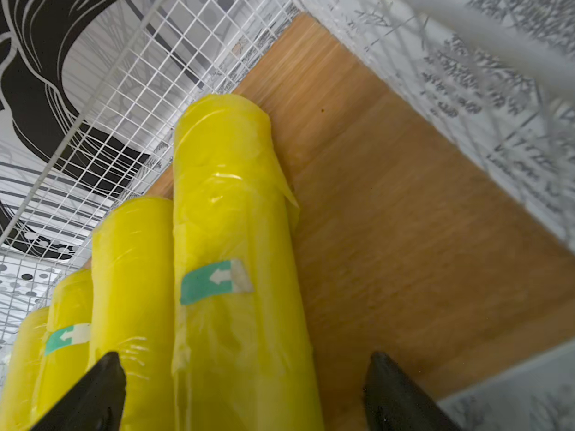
tool tip to the teal label @ <222, 277>, in tool frame
Reply in plain English.
=> 0.8 centimetres left, 2.0 centimetres up and 1.5 centimetres forward to reach the teal label @ <222, 277>.
How far the fingers are from the yellow roll @ <246, 394>? Reply in plain English.
=> 1.2 centimetres away.
